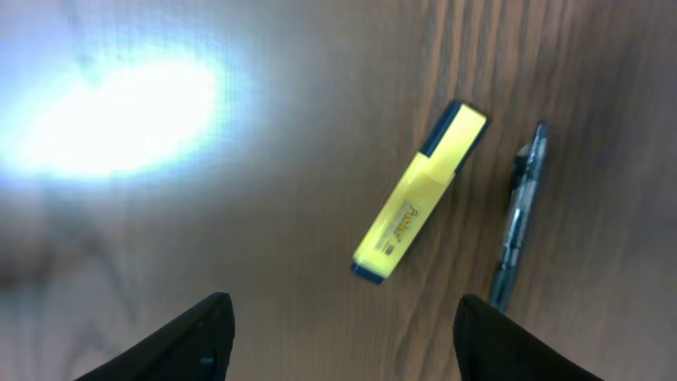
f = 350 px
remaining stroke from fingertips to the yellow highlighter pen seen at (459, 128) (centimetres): 11.0
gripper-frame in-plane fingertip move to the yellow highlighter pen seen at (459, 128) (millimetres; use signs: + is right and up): [64, 21]
